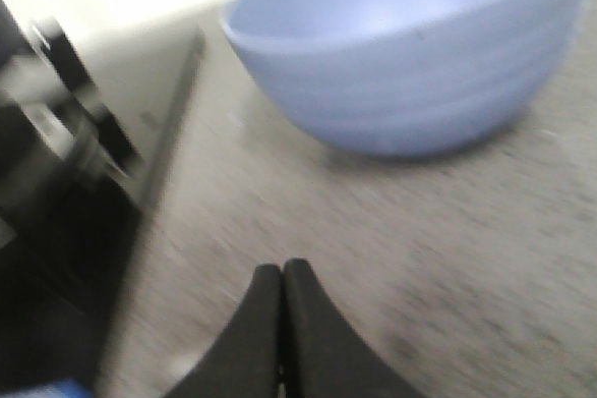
the bowl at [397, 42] depth (centimeters) = 14.8
the bowl lateral displacement from the fingertips (centimeters; count right as positive) = +3.3
